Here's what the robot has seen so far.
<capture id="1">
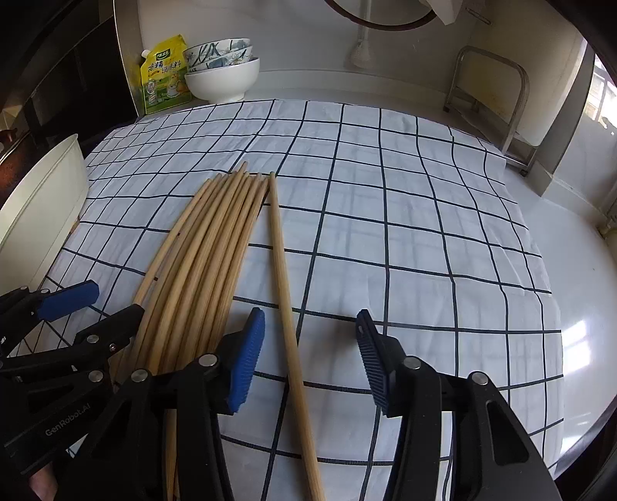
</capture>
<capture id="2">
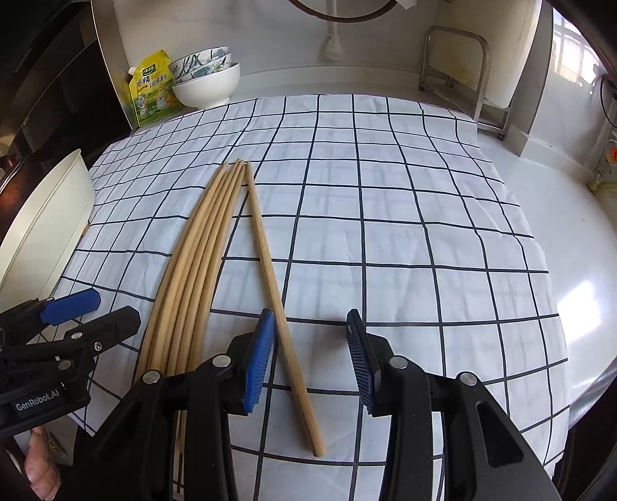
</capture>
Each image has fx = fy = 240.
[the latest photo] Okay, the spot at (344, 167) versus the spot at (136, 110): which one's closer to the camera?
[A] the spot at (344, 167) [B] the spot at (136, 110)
[A]

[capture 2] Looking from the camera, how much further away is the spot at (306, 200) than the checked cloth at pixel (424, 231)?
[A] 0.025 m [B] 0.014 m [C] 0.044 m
[A]

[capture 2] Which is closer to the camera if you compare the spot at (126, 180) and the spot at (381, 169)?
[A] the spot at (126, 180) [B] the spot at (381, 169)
[B]

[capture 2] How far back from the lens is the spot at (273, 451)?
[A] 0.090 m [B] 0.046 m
[A]

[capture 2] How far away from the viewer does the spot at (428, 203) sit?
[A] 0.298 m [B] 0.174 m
[B]

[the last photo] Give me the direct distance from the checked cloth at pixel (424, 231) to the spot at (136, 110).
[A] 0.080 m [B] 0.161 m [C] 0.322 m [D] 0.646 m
[D]

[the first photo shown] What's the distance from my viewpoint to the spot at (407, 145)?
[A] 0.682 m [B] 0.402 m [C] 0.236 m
[C]

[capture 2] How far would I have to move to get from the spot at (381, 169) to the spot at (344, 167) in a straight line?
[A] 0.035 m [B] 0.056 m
[A]

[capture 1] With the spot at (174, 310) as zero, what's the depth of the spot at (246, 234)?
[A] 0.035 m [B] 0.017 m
[A]

